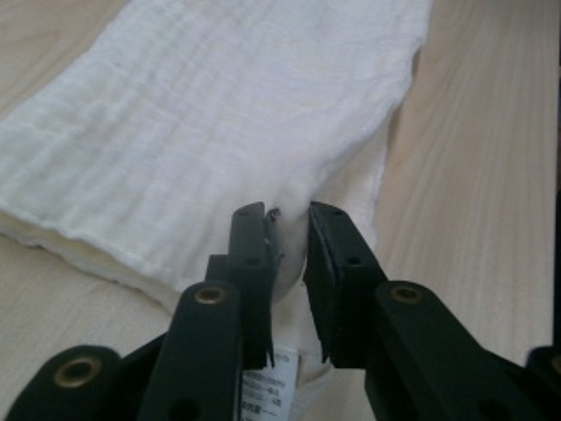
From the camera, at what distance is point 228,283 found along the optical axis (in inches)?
2.73

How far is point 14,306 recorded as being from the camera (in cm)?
10.9

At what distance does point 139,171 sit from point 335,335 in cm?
8.1

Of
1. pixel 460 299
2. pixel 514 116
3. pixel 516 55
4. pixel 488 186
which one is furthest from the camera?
pixel 516 55

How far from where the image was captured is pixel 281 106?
16.3 centimetres

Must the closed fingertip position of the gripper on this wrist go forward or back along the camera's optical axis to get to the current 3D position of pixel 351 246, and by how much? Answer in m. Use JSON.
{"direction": "back", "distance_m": 0.031}

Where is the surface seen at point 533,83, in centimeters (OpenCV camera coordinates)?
(14.3, -7.2, 22.5)

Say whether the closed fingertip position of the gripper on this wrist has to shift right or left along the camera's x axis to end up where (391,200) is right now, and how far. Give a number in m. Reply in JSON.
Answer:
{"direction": "right", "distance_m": 0.045}

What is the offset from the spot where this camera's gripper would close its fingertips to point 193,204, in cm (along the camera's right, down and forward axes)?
(-2.8, -0.9, 0.3)

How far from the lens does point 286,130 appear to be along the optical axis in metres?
0.150

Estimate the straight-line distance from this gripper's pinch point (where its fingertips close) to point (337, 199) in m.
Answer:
0.040

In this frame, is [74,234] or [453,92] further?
[453,92]

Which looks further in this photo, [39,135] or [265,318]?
[39,135]

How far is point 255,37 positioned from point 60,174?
121mm

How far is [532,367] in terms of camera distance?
5.8 centimetres

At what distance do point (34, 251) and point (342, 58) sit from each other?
157 millimetres

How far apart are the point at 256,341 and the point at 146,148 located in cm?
8.4

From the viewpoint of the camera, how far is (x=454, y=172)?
6.96 inches

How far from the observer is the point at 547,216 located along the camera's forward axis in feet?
0.578

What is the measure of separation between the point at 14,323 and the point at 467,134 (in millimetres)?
202

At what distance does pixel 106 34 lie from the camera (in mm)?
163

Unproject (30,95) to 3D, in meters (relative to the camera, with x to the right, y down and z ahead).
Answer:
(-0.103, -0.047, 0.149)

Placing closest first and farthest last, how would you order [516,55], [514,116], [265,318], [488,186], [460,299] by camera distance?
[265,318] → [460,299] → [488,186] → [514,116] → [516,55]

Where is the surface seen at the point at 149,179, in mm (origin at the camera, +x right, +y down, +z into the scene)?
(-42, -10, 119)

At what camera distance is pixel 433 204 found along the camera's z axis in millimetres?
165

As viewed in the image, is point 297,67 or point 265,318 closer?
point 265,318

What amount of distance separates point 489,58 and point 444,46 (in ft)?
0.091
